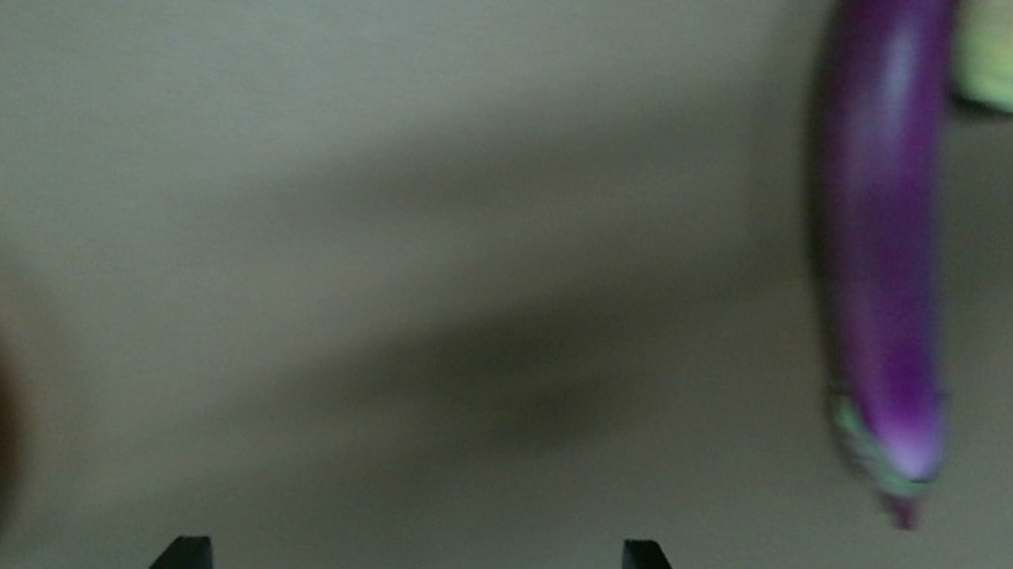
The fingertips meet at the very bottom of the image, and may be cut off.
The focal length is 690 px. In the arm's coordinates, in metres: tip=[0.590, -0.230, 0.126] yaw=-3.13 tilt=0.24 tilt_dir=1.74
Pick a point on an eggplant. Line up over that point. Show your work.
Eggplant: pixel (890, 213)
Going straight down, the gripper lands at: (426, 342)
Gap right in the image ≈ 0.172 m
Gap up in the image ≈ 0.056 m
Image right, in the arm's axes = (cos(yaw), sin(yaw)) = (cos(-3.13), sin(-3.13)) = (-1.000, -0.012)
Image up, in the arm's axes = (-sin(yaw), cos(yaw)) = (0.012, -1.000)
Move = gap right × image right + gap up × image up = 0.172 × (-1.000, -0.012) + 0.056 × (0.012, -1.000) = (-0.171, -0.058) m
Goal = tip + move = (0.590, -0.230) + (-0.171, -0.058) = (0.419, -0.288) m
Distance to move = √((-0.171)² + (-0.058)²) = 0.181 m
Lined up already (within 0.02 m)? 0.181 ≥ 0.02, so no
